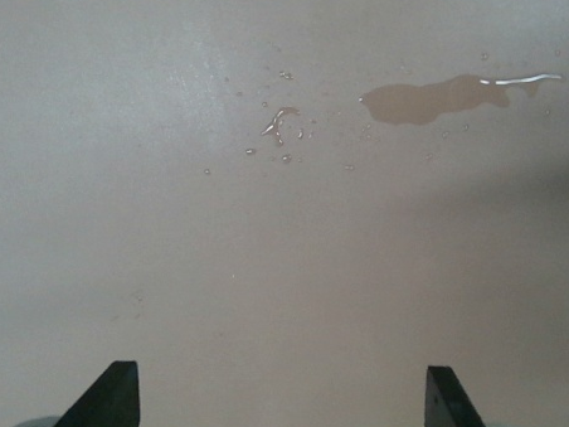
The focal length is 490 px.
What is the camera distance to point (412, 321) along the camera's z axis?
1.989ft

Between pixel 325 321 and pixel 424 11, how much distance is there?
384 millimetres

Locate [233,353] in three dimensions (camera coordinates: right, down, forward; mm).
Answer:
(-66, 183, 644)

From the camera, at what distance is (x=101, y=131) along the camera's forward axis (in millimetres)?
589

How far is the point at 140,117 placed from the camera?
0.580m

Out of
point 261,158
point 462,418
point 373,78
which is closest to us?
point 462,418

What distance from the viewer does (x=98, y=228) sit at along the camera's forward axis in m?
0.620

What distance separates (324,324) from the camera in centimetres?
62.0

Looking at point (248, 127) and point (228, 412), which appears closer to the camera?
point (248, 127)

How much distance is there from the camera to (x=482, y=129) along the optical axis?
1.774ft

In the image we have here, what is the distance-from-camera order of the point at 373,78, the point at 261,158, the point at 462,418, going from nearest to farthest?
the point at 462,418 < the point at 373,78 < the point at 261,158

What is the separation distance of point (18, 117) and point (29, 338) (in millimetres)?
291

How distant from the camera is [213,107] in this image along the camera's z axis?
0.568m

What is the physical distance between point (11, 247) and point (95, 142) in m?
0.182

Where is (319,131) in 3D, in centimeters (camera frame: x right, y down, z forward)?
(4.0, -9.4, 56.1)

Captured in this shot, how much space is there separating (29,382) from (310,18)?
23.77 inches

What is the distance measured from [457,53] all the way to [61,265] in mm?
545

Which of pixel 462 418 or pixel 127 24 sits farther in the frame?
pixel 127 24

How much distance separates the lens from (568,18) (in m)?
0.502

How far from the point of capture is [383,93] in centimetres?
54.3

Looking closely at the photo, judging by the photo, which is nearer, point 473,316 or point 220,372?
point 473,316

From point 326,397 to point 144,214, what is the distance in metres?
0.334

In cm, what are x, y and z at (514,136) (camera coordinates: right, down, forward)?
(26.2, -8.7, 53.9)
